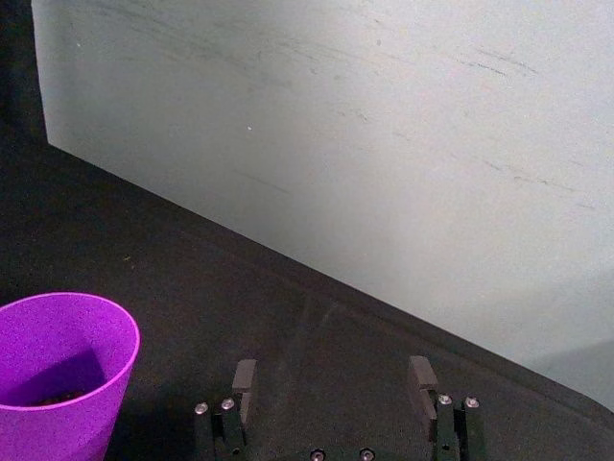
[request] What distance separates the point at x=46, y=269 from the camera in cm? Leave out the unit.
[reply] 32.2
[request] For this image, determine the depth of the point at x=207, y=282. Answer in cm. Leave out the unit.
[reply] 36.3
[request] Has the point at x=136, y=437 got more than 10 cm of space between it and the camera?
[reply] yes
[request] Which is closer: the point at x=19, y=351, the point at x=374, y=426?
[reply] point at x=19, y=351
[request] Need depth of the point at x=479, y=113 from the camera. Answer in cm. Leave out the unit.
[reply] 58.5
